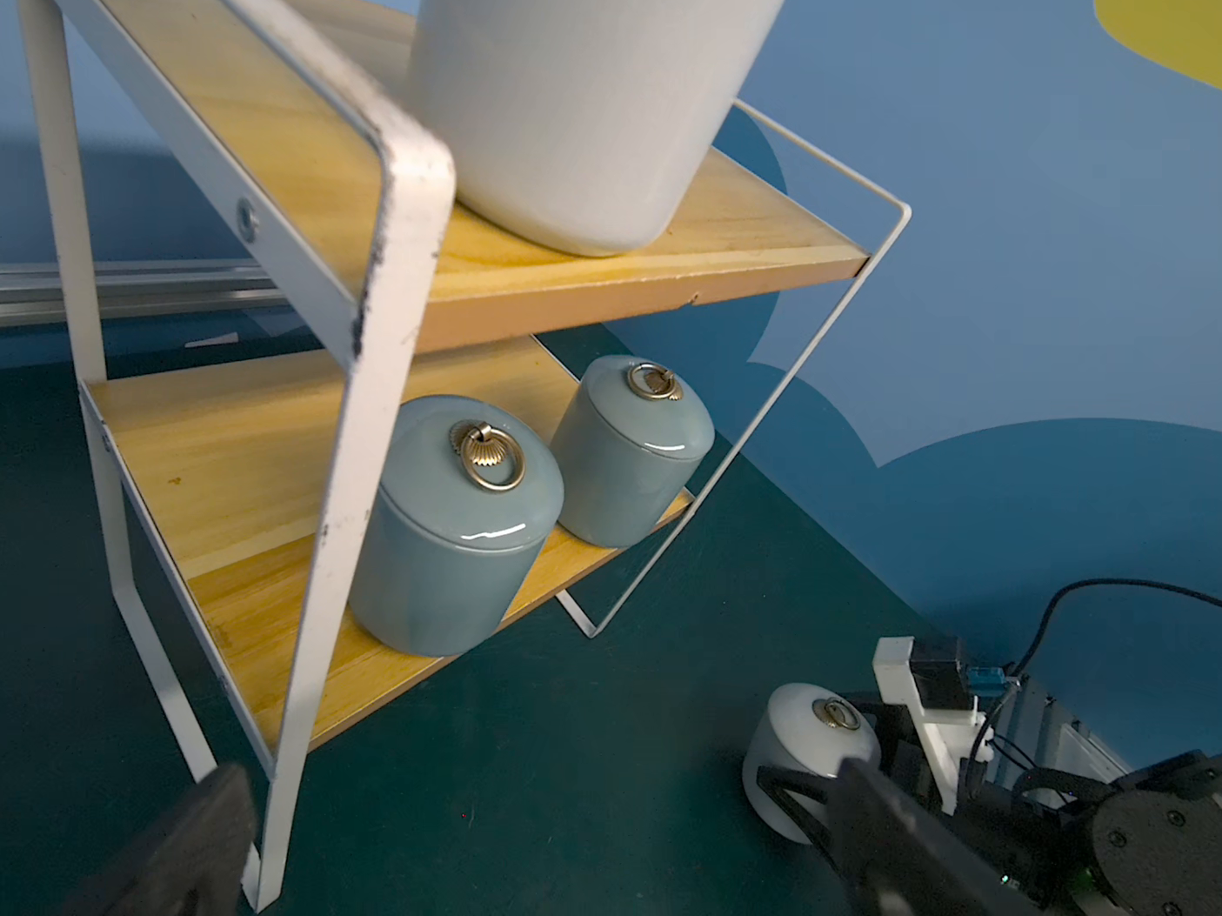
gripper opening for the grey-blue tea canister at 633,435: 0.07m
